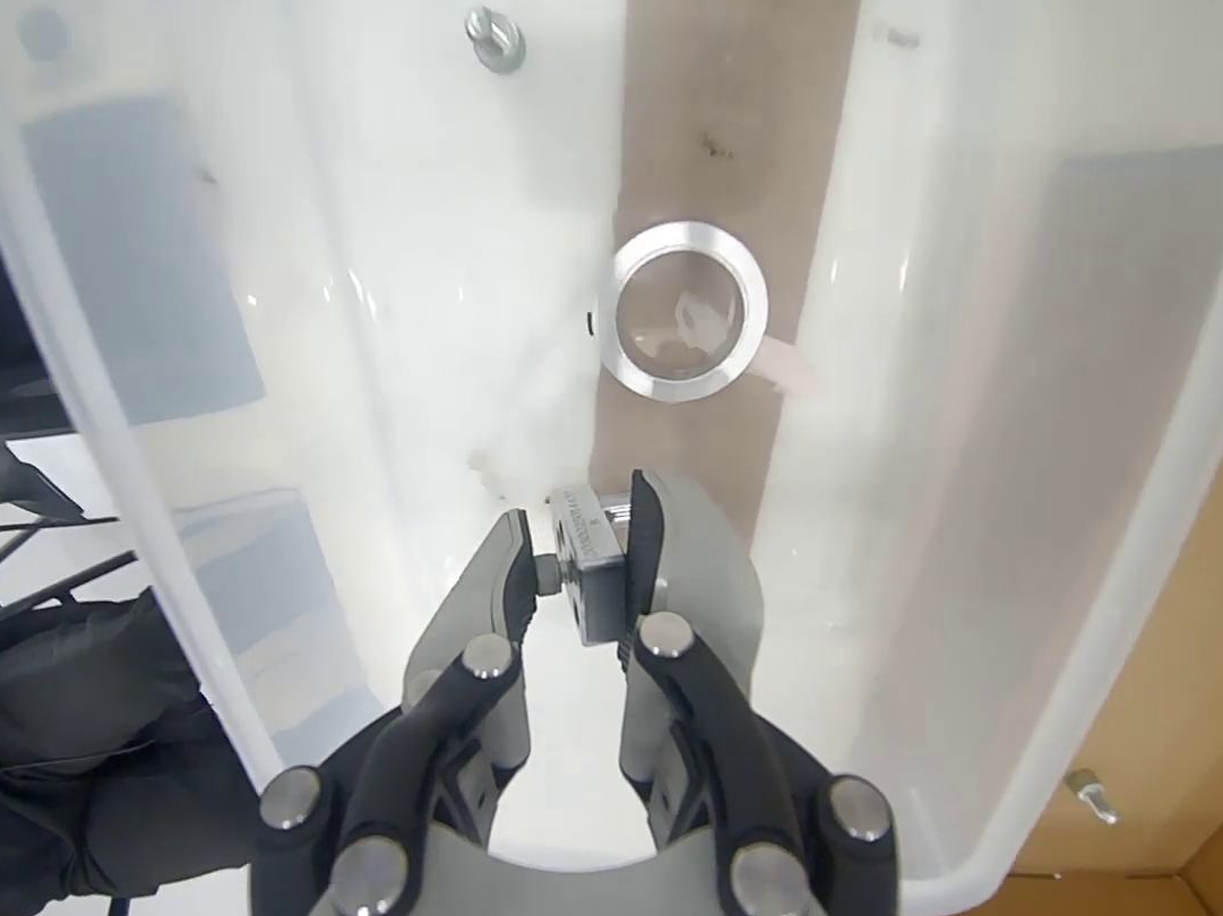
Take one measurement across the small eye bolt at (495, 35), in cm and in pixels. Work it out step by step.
Actual size ≈ 1.8 cm
Opposite edges: (482, 6), (511, 72)
Size in pixels = √((511 − 482)² + (72 − 6)²) = 72 px
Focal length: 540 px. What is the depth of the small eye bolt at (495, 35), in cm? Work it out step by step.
Distance = focal length × actual size / size in pixels = 540 × 1.8 / 72 = 13.5 cm
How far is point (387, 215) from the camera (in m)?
0.161
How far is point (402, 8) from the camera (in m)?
0.135
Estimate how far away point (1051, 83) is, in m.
0.127
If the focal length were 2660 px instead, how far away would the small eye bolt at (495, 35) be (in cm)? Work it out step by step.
Distance = focal length × actual size / size in pixels = 2660 × 1.8 / 72 = 66.5 cm
